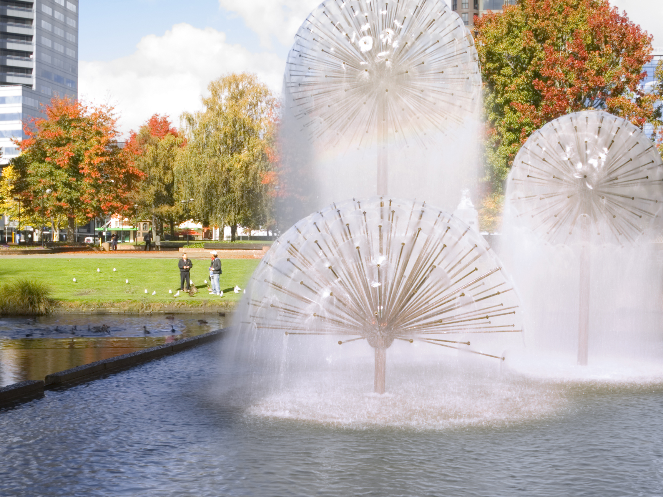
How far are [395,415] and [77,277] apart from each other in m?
34.4

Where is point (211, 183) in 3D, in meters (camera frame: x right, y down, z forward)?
(-9.21, -5.00, 66.48)

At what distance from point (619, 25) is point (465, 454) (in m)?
41.1

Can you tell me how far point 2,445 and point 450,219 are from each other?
23.1 ft

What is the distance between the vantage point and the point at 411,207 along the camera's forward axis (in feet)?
42.7

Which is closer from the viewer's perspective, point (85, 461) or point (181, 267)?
point (85, 461)

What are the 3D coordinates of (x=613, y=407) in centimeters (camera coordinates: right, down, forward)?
(430, 242, 1345)

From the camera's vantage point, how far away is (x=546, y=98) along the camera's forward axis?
147 ft

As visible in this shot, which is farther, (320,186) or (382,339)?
(320,186)

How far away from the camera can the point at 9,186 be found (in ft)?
253

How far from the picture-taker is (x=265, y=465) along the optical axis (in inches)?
374

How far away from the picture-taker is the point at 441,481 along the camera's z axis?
8956mm

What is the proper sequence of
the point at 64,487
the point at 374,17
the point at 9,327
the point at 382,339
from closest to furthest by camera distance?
the point at 64,487 < the point at 382,339 < the point at 374,17 < the point at 9,327

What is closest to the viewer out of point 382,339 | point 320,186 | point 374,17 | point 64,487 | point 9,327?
point 64,487

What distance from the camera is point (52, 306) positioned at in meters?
33.4

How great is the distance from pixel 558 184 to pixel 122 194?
2423 inches

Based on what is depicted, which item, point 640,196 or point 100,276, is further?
point 100,276

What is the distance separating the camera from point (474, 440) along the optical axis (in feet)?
35.6

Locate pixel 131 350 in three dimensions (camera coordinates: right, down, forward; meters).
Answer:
(-5.08, 2.59, 21.84)

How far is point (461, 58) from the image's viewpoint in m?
17.2

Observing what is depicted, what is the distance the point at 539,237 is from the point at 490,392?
6.25 m

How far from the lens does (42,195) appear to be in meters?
72.3

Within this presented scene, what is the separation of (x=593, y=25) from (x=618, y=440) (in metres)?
38.4
